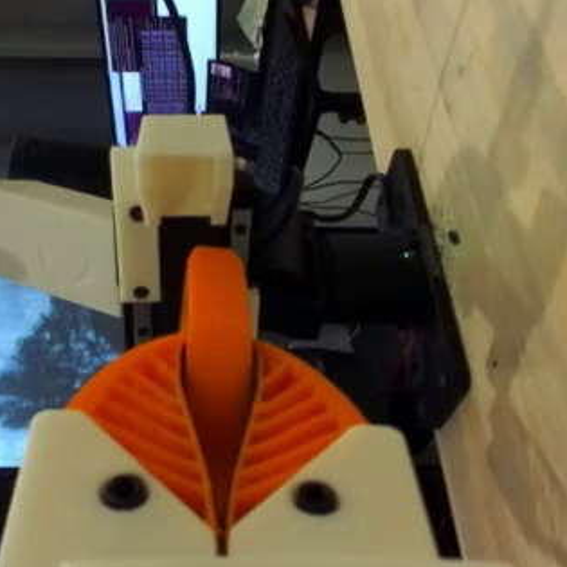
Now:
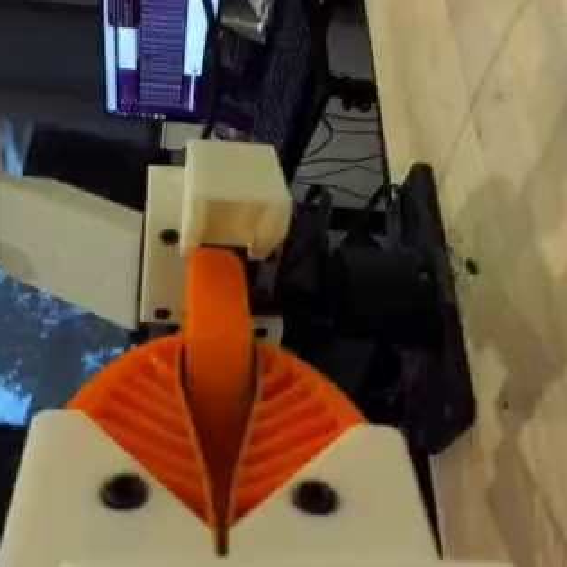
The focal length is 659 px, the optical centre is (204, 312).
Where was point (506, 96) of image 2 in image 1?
[467, 68]
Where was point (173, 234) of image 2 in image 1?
[138, 210]
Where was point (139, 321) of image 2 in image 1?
[121, 303]
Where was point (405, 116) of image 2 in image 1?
[386, 108]
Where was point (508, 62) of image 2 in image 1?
[466, 36]
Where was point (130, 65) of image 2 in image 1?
[137, 107]
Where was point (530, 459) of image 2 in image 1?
[521, 412]
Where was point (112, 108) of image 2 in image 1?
hidden
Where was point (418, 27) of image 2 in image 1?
[389, 23]
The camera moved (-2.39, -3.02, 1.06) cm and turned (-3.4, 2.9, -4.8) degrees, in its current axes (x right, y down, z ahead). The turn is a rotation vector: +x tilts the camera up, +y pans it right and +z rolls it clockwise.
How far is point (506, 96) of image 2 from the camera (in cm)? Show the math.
In image 1: (467, 68)
Lens distortion: small
Without the rotation = (467, 68) rotated by (3.4, -2.9, 4.8) degrees = (456, 50)
Shift in x = 456 - 506 = -50 px
Pixels from centre = 456 - 204 = 252 px
Depth = (focal length * move right - pixels from centre * move ahead) / shift = (659 * (-2.39) - 252 * 1.06) / (-50) = (-1575.01 - 267.12) / (-50) = -1842.13 / (-50) = 36.8 cm
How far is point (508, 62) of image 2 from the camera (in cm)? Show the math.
In image 1: (466, 36)
Lens distortion: small
Without the rotation = (466, 36) rotated by (3.4, -2.9, 4.8) degrees = (458, 17)
Shift in x = 458 - 508 = -50 px
Pixels from centre = 458 - 204 = 254 px
Depth = (focal length * move right - pixels from centre * move ahead) / shift = (659 * (-2.39) - 254 * 1.06) / (-50) = (-1575.01 - 269.24) / (-50) = -1844.25 / (-50) = 36.9 cm
